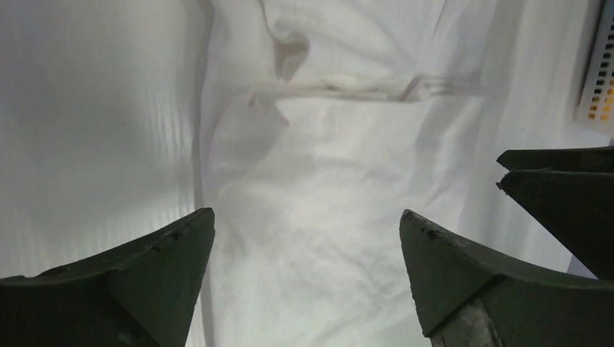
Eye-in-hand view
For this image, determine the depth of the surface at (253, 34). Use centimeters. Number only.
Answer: 17
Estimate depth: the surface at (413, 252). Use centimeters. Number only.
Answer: 13
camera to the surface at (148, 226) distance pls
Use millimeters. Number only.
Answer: 165
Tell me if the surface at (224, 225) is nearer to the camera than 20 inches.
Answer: yes
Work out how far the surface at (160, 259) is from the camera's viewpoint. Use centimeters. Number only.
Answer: 10
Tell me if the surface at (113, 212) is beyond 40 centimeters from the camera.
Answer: no
